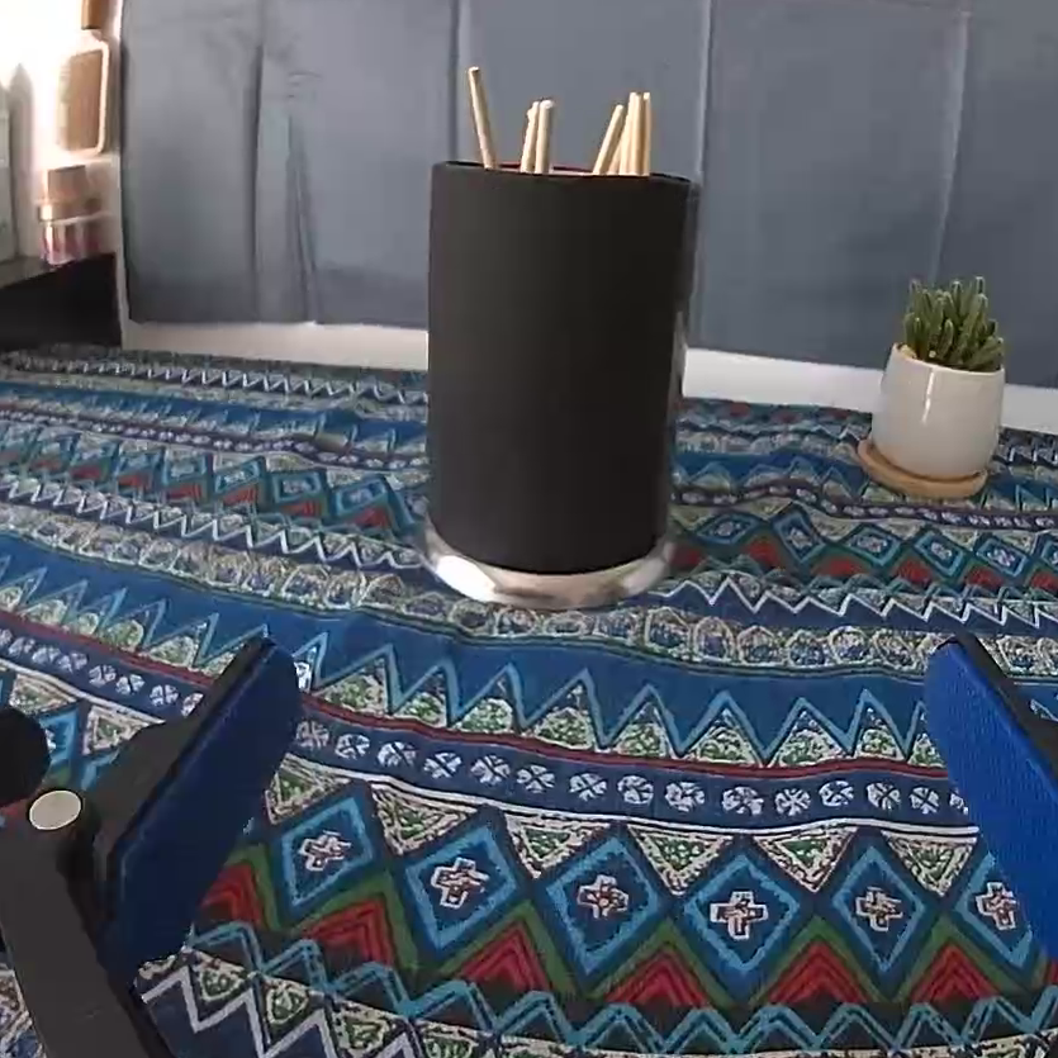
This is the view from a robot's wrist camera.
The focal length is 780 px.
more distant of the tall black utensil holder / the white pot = the white pot
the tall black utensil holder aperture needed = 10 cm
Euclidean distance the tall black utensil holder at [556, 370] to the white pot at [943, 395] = 24 cm
